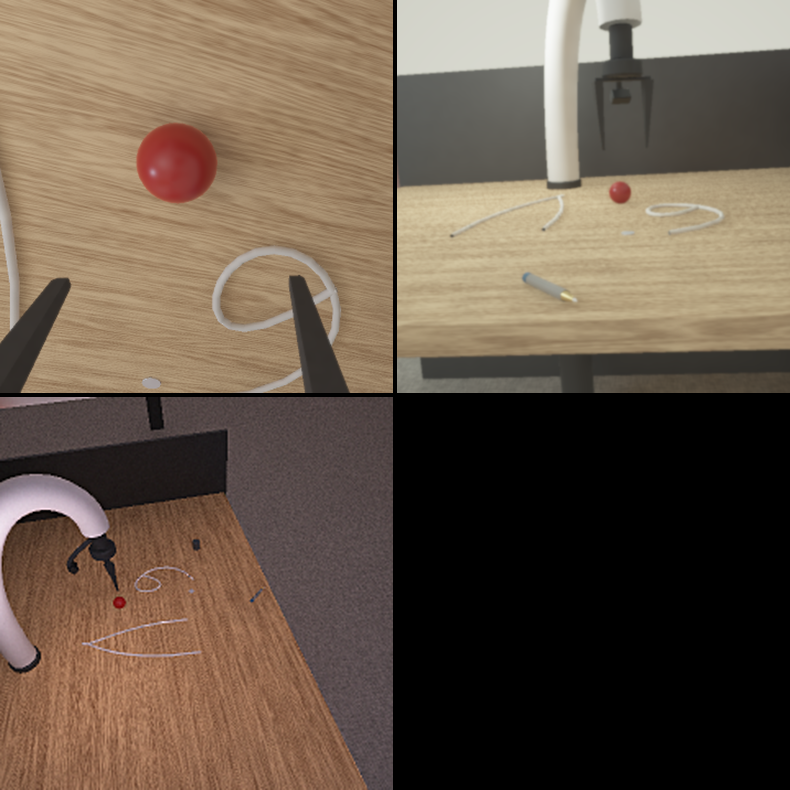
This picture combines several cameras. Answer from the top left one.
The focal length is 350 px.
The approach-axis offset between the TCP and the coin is 0.100 meters.
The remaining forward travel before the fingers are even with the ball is 0.063 meters.
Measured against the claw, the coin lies left.
